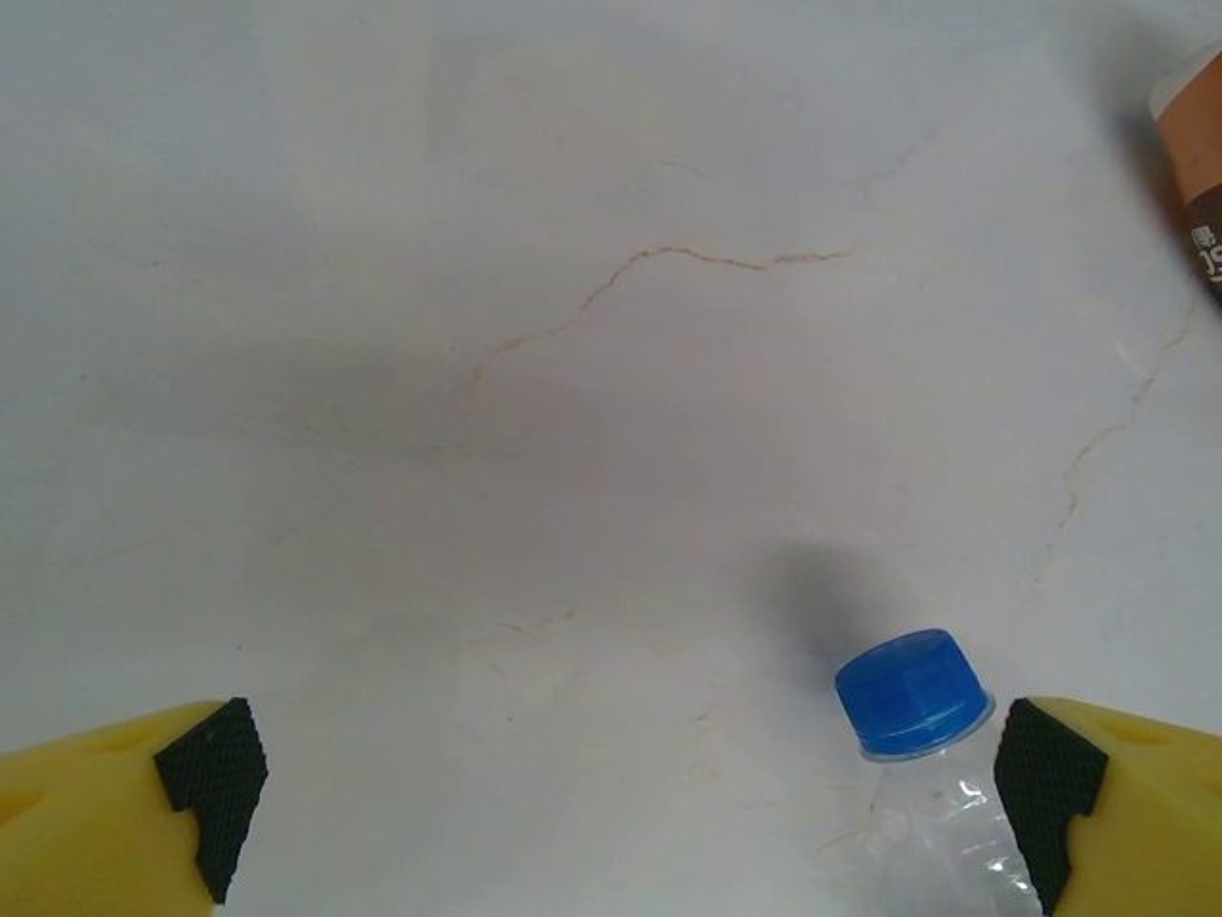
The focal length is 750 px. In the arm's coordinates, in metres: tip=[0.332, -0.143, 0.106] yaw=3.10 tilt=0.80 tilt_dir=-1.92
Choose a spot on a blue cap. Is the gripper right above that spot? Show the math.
Blue cap: at (913, 696)
Spot straight below the gripper: (510, 715)
Offset right in the picture ≈ 0.081 m
Offset up in the picture ≈ 0.004 m
Picture right, in the arm's axes = (cos(yaw), sin(yaw)) = (cos(3.10), sin(3.10)) = (-0.999, 0.042)
Picture up, in the arm's axes = (-sin(yaw), cos(yaw)) = (-0.042, -0.999)
Move = offset right × picture right + offset up × picture up = 0.081 × (-0.999, 0.042) + 0.004 × (-0.042, -0.999) = (-0.081, -0.001) m
Goal = tip + move = (0.332, -0.143) + (-0.081, -0.001) = (0.251, -0.144) m
Length of the move = √((-0.081)² + (-0.001)²) = 0.081 m
Lined up (within 0.02 m)? 0.081 ≥ 0.02, so no
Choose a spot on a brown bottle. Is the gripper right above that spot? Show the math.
Brown bottle: at (1186, 104)
Spot straight below the gripper: (510, 715)
Offset right in the picture ≈ 0.220 m
Offset up in the picture ≈ 0.196 m
Picture right, in the arm's axes = (cos(yaw), sin(yaw)) = (cos(3.10), sin(3.10)) = (-0.999, 0.042)
Picture up, in the arm's axes = (-sin(yaw), cos(yaw)) = (-0.042, -0.999)
Move = offset right × picture right + offset up × picture up = 0.220 × (-0.999, 0.042) + 0.196 × (-0.042, -0.999) = (-0.228, -0.187) m
Goal = tip + move = (0.332, -0.143) + (-0.228, -0.187) = (0.104, -0.330) m
Length of the move = √((-0.228)² + (-0.187)²) = 0.295 m
Lined up (within 0.02 m)? 0.295 ≥ 0.02, so no
